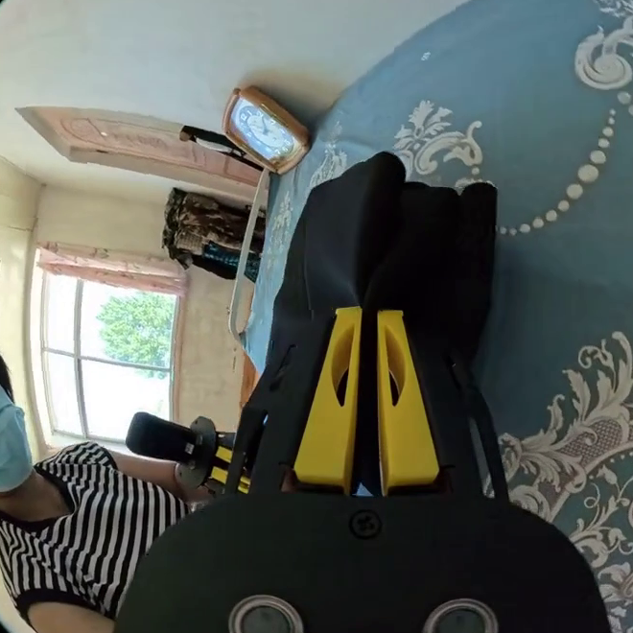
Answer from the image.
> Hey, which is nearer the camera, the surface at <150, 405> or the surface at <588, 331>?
The surface at <588, 331>.
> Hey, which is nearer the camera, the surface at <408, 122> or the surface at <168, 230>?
The surface at <408, 122>.
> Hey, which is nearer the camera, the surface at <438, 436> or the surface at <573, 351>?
The surface at <438, 436>.
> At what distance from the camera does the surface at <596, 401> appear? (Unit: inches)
Approx. 4.1 inches.
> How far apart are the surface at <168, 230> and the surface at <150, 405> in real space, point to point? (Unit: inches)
Approx. 85.3 inches.
